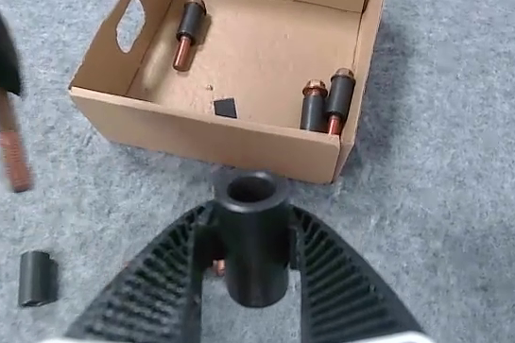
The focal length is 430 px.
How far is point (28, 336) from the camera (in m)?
0.282
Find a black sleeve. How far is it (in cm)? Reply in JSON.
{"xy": [252, 248], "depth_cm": 11.9}
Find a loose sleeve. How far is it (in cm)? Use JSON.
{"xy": [38, 278], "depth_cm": 28.4}
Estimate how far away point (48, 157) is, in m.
0.337
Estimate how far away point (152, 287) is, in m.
0.095
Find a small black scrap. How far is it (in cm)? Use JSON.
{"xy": [225, 106], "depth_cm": 34.9}
